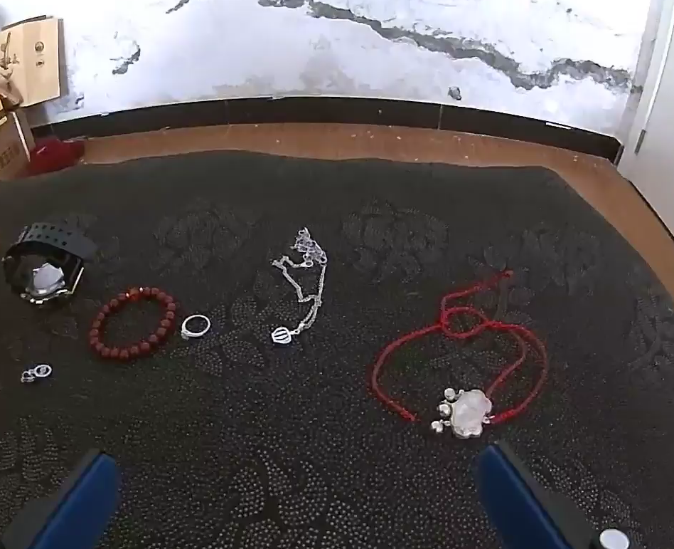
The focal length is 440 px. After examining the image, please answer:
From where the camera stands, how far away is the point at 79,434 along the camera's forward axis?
0.22 meters

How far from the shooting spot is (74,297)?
0.30 metres

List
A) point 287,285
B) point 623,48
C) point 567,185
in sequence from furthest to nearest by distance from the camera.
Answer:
point 623,48 > point 567,185 > point 287,285

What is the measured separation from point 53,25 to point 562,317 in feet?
5.75

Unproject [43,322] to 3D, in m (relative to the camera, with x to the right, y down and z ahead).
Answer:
(-0.224, 0.030, 0.279)

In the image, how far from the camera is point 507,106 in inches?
58.73

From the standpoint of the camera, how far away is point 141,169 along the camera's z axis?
1.460ft

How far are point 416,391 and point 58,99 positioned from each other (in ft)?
6.04

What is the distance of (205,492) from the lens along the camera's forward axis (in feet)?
0.66

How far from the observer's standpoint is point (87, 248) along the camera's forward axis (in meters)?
0.29

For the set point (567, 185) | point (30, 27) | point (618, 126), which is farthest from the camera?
point (618, 126)

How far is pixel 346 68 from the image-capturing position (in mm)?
1434

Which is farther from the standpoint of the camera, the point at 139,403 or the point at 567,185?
the point at 567,185

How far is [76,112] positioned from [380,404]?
1800mm

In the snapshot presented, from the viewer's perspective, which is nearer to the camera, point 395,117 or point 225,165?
point 225,165

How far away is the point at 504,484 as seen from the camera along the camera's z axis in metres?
0.09

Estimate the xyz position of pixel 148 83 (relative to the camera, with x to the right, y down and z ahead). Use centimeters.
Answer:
(-68.5, -74.3, 143.6)

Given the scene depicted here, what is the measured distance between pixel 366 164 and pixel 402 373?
259mm

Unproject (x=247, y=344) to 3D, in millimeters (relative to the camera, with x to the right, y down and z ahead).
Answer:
(-58, 44, 274)

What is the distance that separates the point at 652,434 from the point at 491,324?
0.15 m

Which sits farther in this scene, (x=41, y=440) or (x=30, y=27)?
(x=30, y=27)

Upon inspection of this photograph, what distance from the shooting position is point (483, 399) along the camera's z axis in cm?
24.5

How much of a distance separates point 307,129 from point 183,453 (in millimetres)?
1447
